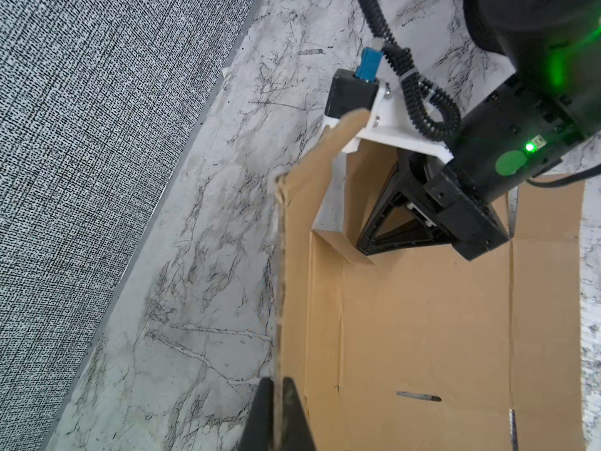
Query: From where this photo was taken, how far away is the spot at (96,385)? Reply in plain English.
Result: From the lens, the spot at (96,385) is about 37.4 cm away.
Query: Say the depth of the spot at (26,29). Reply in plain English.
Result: The estimated depth of the spot at (26,29) from the camera is 27.8 cm.
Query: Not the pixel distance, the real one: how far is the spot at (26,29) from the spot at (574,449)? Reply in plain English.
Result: Straight-line distance, the spot at (26,29) to the spot at (574,449): 63.7 cm.
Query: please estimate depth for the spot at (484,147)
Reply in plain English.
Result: The camera sees the spot at (484,147) at a depth of 18.8 cm.
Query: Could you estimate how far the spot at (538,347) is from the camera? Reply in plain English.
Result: Measured from the camera, the spot at (538,347) is 26.8 cm away.
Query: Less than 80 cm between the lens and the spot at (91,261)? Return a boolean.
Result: True
